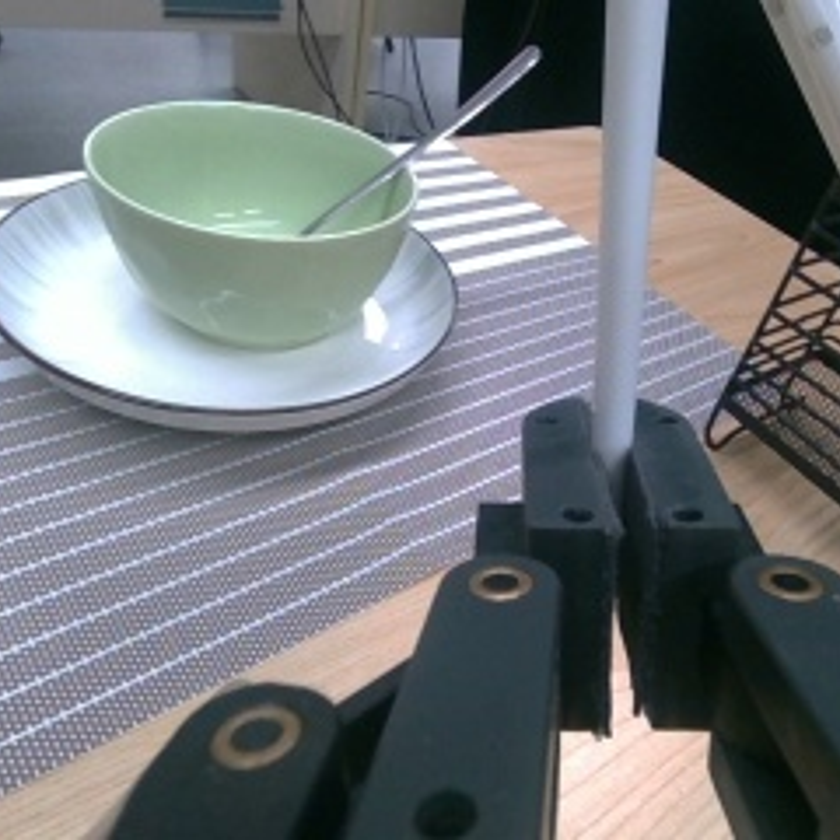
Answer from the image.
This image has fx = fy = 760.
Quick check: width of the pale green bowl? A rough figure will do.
It's about 10 cm across.

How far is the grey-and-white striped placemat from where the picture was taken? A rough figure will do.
23 cm or so.

